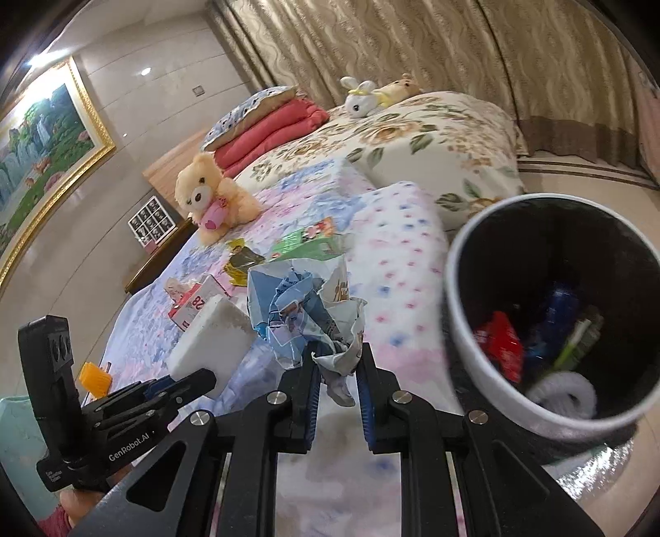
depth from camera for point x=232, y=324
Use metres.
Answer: roughly 0.191 m
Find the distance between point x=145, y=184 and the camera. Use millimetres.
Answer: roughly 1211 mm
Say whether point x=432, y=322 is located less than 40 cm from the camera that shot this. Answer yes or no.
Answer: yes
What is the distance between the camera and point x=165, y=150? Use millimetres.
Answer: roughly 1274 mm
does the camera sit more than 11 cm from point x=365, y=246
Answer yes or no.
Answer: yes
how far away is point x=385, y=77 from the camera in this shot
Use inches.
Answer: roughly 47.8 in
